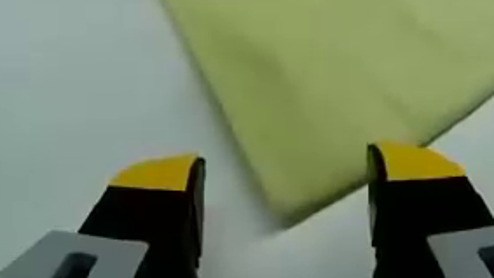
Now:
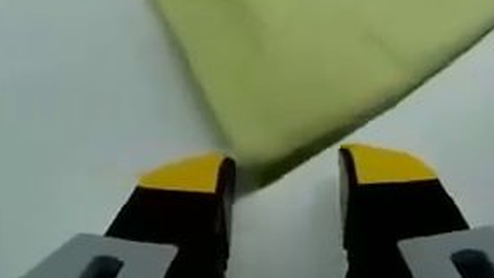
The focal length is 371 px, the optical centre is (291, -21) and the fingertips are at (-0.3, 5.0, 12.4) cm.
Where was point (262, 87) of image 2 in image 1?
[292, 141]
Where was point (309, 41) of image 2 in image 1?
[335, 98]
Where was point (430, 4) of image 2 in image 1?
[446, 64]
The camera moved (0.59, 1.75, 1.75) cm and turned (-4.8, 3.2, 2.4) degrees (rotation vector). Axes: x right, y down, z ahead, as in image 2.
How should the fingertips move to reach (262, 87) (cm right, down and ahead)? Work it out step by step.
In image 1: (292, 141)
Lens distortion: too large to triangulate
Estimated depth: about 14.4 cm
Right of the camera = (x - centre x) * depth / focal length = (262 - 291) * 14.4 / 371 = -1.1 cm
Down from the camera = (y - centre y) * depth / focal length = (87 - (-21)) * 14.4 / 371 = 4.2 cm
From the fingertips = (right, down, depth) - fingertips = (-1.1, 4.2, 14.4) - (-0.3, 5.0, 12.4) = (-0.8, -0.8, 2.0) cm
Between the fingers? no
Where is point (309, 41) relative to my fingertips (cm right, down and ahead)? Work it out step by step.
In image 1: (335, 98)
Lens distortion: too large to triangulate
Estimated depth: about 17.0 cm
Right of the camera = (x - centre x) * depth / focal length = (309 - 291) * 17.0 / 371 = 0.8 cm
Down from the camera = (y - centre y) * depth / focal length = (41 - (-21)) * 17.0 / 371 = 2.8 cm
From the fingertips = (right, down, depth) - fingertips = (0.8, 2.8, 17.0) - (-0.3, 5.0, 12.4) = (1.1, -2.2, 4.6) cm
Between the fingers? no
